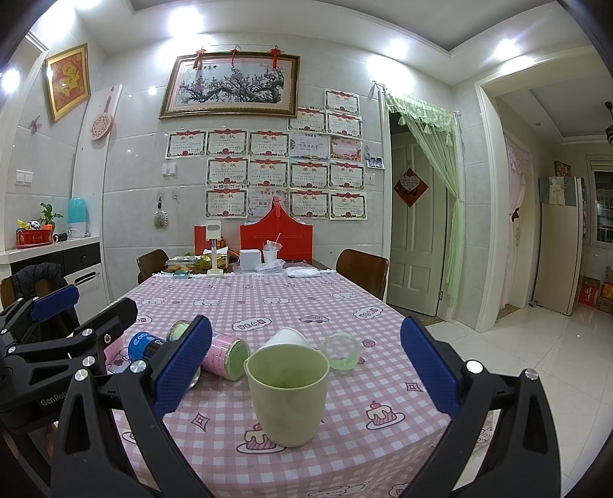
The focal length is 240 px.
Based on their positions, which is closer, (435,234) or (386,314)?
(386,314)

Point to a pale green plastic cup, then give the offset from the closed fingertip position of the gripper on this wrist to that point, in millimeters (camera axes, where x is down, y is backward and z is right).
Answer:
[287, 395], offset (83, -41, -15)

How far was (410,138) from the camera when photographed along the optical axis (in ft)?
7.117

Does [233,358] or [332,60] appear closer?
[233,358]

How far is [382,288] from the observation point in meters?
0.959

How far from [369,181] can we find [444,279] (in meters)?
1.281

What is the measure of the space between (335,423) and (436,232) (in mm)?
2291

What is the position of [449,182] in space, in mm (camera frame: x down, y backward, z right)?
(-611, -1779, 1292)

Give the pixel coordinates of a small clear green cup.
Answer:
(341, 351)

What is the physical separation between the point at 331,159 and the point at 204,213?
92.3cm

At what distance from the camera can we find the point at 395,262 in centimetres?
251.7

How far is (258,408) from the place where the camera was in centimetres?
19.0

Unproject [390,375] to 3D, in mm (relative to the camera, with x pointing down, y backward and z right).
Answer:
(201, -326, 138)

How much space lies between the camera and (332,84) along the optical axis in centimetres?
146.5

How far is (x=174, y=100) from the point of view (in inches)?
47.66

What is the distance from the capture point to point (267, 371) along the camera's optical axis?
0.229 metres

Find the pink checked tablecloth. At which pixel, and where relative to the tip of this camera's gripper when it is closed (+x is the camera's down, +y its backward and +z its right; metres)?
(345, 452), offset (0.181, -0.054, 0.042)

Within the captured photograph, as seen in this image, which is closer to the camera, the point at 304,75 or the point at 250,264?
the point at 250,264

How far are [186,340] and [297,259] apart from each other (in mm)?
1272

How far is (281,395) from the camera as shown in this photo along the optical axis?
0.171 m
